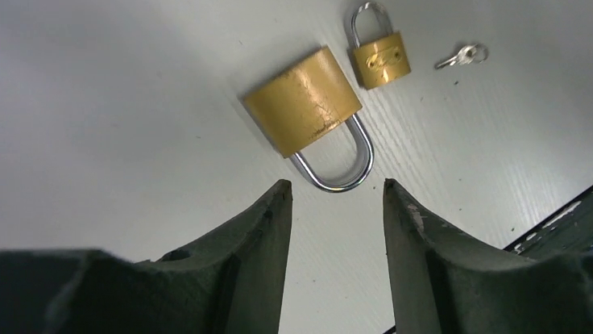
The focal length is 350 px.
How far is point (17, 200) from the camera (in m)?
0.215
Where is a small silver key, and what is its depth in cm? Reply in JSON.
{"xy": [472, 55], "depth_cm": 27.6}
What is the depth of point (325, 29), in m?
0.242
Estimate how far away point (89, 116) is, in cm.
21.6
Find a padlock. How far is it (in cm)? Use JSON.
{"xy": [306, 102], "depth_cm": 22.8}
